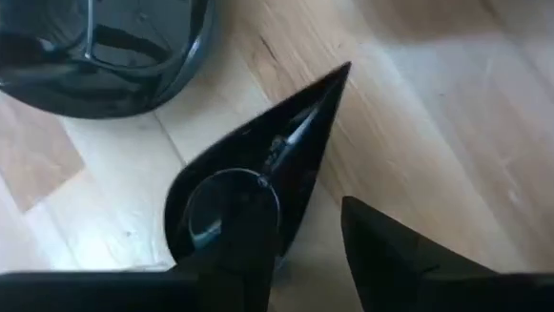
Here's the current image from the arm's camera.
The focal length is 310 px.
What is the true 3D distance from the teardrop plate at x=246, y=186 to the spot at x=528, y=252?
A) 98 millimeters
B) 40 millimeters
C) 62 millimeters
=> A
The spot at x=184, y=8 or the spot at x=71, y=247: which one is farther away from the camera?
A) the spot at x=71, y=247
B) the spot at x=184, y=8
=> A
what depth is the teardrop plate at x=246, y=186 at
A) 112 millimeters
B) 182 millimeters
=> A
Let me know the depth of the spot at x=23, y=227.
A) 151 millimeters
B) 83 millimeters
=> A
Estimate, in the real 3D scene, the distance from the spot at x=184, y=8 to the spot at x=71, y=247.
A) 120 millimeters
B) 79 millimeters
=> A
